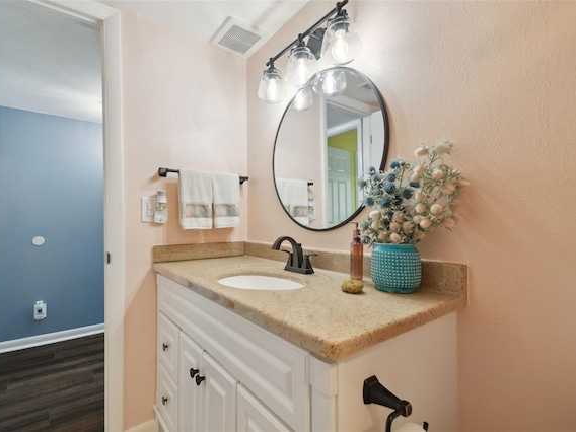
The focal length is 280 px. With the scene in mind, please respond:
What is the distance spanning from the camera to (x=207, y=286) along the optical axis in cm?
91

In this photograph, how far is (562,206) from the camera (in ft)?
2.22

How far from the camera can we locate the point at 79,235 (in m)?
2.58

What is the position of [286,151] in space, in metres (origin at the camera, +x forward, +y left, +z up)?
(1.50, 0.01, 0.35)

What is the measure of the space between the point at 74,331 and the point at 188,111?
7.76ft

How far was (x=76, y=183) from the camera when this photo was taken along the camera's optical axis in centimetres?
257

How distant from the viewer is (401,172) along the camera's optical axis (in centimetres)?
89

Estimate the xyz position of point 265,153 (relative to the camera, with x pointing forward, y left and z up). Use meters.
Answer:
(1.64, 0.14, 0.37)

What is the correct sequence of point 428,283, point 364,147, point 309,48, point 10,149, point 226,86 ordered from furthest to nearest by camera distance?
1. point 10,149
2. point 226,86
3. point 309,48
4. point 364,147
5. point 428,283

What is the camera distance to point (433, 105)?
908 millimetres

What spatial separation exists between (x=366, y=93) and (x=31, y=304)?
3.08 meters

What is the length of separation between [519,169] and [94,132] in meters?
3.22

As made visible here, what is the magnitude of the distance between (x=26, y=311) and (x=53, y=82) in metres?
1.89

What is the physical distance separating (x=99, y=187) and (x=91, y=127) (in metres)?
0.58

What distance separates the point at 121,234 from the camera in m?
1.33

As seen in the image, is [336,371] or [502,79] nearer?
[336,371]

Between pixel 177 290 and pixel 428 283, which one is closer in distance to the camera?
pixel 428 283

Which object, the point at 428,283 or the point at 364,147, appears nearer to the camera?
the point at 428,283

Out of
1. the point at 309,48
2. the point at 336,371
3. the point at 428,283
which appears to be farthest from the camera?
the point at 309,48

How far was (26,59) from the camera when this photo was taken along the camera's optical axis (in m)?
1.70

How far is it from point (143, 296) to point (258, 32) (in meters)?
1.54

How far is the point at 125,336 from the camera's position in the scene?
4.41 feet

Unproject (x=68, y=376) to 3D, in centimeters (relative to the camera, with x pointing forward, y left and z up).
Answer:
(189, 152, -111)
